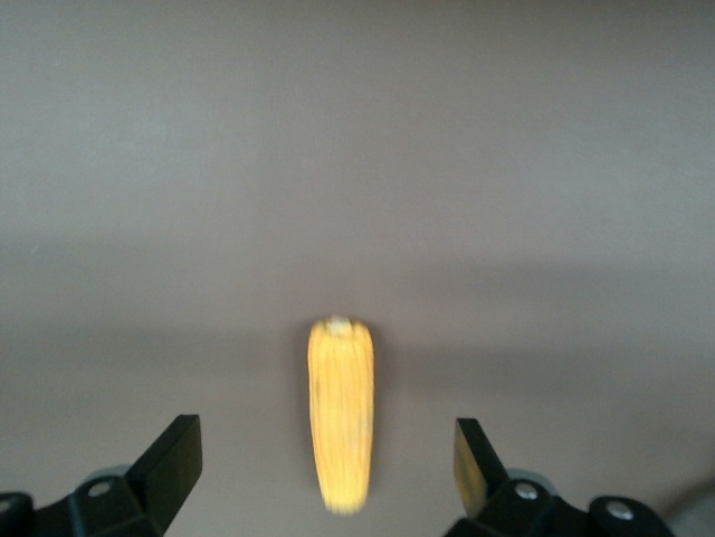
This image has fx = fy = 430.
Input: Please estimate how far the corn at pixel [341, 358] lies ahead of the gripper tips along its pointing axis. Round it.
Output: approximately 0.16 meters
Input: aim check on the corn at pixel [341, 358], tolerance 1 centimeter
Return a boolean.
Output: false
